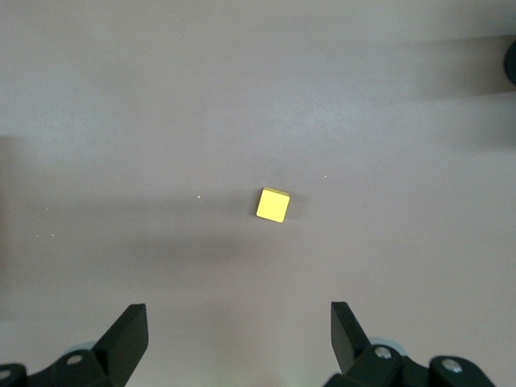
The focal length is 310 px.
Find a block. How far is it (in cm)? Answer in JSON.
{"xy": [273, 205], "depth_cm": 55.5}
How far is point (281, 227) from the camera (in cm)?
61.0
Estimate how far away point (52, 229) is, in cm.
63.1
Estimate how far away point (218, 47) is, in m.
0.565
